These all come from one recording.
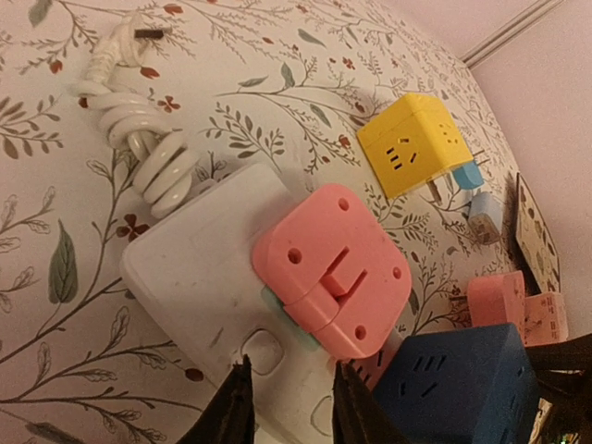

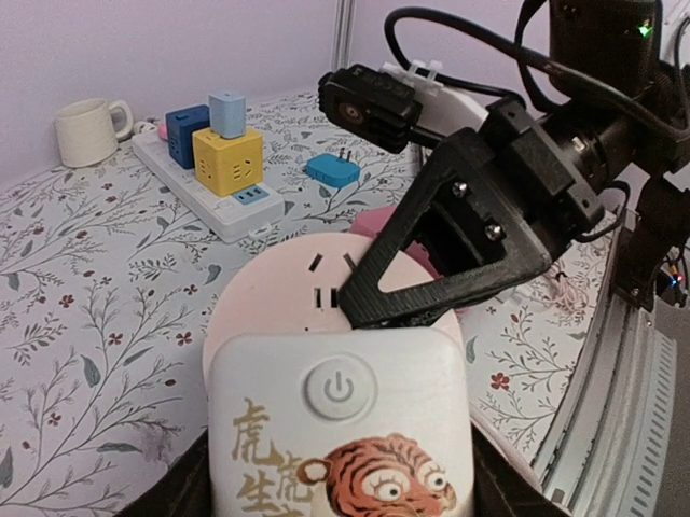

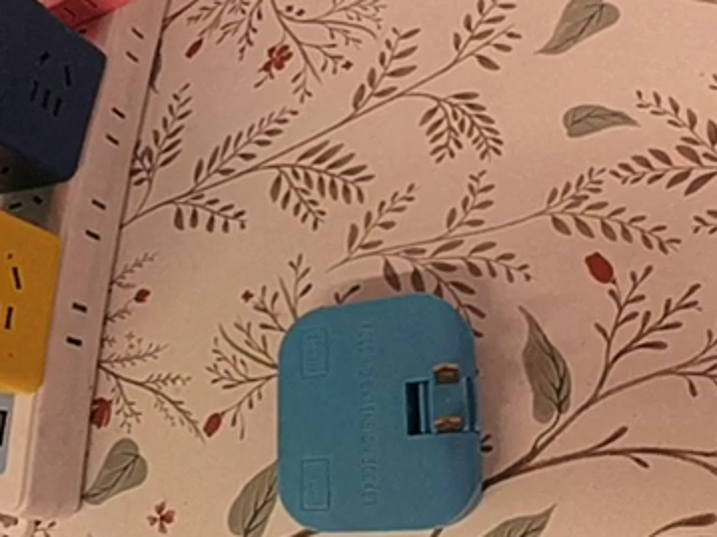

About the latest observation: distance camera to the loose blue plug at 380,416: 179 mm
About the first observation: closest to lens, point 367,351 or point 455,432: point 455,432
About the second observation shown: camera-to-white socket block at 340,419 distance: 66 mm
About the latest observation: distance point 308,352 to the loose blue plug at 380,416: 30 mm
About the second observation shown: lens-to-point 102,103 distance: 474 mm
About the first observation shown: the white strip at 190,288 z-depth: 104 mm
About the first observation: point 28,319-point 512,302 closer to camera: point 28,319
